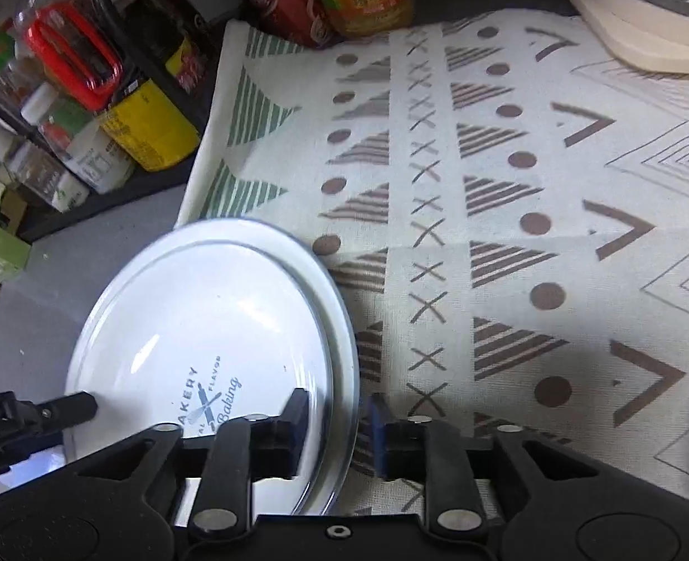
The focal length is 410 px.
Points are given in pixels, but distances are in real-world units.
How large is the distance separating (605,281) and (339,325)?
5.39 inches

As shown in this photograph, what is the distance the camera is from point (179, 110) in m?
0.259

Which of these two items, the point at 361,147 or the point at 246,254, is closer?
the point at 246,254

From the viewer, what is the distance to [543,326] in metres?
0.184

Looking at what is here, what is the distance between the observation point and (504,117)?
24.5 centimetres

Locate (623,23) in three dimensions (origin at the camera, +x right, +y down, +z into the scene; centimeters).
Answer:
(21.2, -19.9, 21.7)

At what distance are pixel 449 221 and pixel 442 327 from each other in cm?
6.2

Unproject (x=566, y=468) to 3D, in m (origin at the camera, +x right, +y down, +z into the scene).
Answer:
(0.045, 0.037, 0.069)

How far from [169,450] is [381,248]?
6.88 inches

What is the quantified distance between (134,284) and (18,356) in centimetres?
27.5

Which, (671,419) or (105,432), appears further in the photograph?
(105,432)

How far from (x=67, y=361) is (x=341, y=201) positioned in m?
0.278

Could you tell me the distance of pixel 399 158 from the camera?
0.845 ft

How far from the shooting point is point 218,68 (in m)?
0.282

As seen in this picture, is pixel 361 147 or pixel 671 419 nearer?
pixel 671 419

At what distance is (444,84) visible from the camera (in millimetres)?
275

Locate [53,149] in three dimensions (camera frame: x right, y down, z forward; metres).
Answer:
(-0.284, -0.133, 0.320)

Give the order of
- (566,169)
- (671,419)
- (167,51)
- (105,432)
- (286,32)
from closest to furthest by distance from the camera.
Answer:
(671,419)
(105,432)
(566,169)
(167,51)
(286,32)

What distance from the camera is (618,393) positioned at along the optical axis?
0.517 feet

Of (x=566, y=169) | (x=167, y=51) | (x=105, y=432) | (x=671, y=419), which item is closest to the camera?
(x=671, y=419)

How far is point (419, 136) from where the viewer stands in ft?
0.854

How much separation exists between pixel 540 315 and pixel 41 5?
1.196ft

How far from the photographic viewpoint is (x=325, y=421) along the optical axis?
14.2 cm
